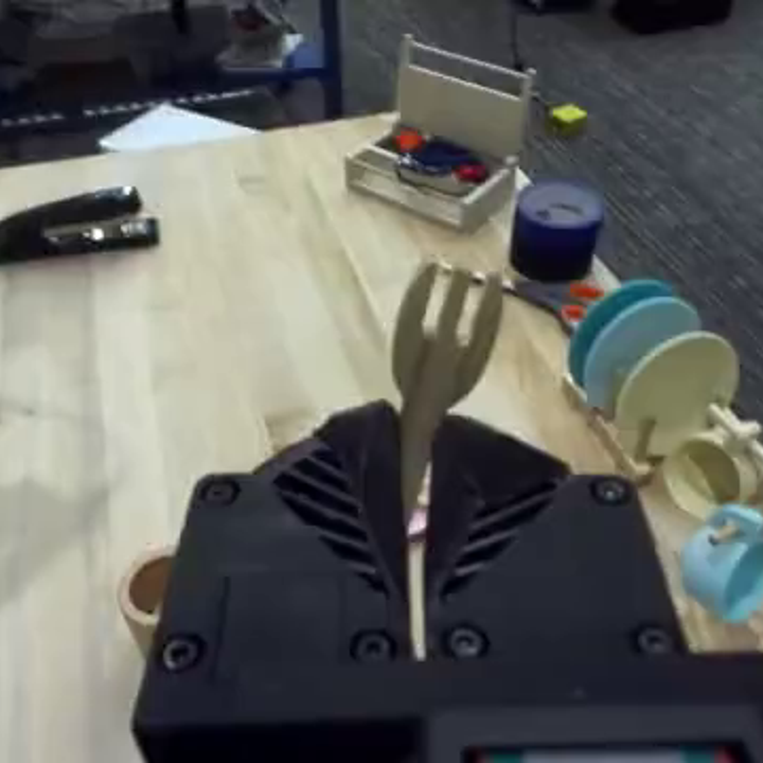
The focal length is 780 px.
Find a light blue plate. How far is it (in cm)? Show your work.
Position in the image: (658, 318)
Edges: (586, 393), (679, 300)
Apparent span = √((679 − 586)² + (393 − 300)²) = 132 px
True span ≈ 10.5 cm
Depth = focal length × true span ÷ apparent span = 780 × 10.5 ÷ 132 = 62.0 cm
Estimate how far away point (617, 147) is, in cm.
277.6
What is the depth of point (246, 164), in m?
1.00
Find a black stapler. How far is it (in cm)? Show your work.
Position in the image: (87, 223)
Edges: (68, 197), (74, 252)
Apparent span = √((74 − 68)² + (252 − 197)²) = 55 px
True span ≈ 5.8 cm
Depth = focal length × true span ÷ apparent span = 780 × 5.8 ÷ 55 = 82.3 cm
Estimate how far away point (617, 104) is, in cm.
300.7
